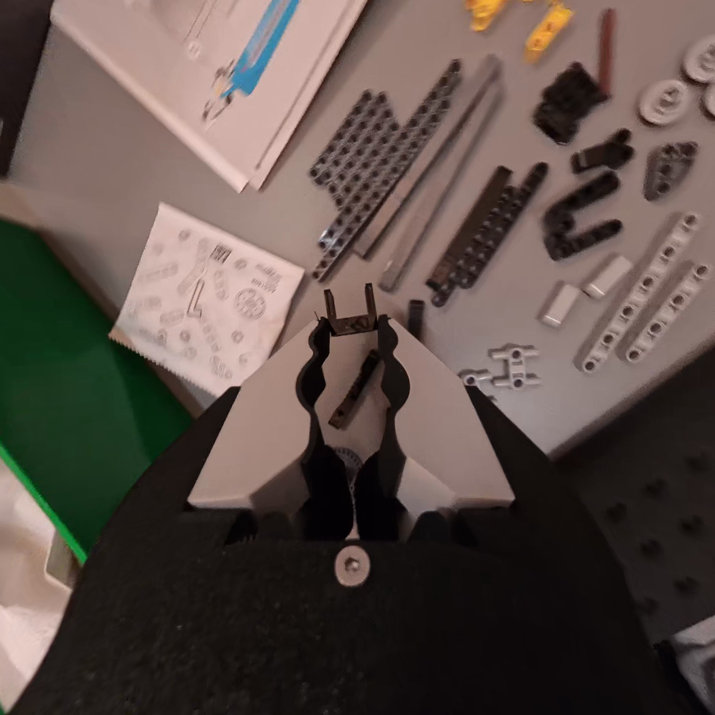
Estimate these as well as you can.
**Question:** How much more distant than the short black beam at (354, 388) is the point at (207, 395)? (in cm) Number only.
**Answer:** 2.8

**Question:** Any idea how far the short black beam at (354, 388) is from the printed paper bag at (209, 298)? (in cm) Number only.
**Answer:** 10.8

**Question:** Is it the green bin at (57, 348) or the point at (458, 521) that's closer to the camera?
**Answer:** point at (458, 521)

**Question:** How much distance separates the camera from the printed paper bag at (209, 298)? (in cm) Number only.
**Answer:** 18.9

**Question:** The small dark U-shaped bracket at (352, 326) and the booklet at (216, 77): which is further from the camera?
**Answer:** booklet

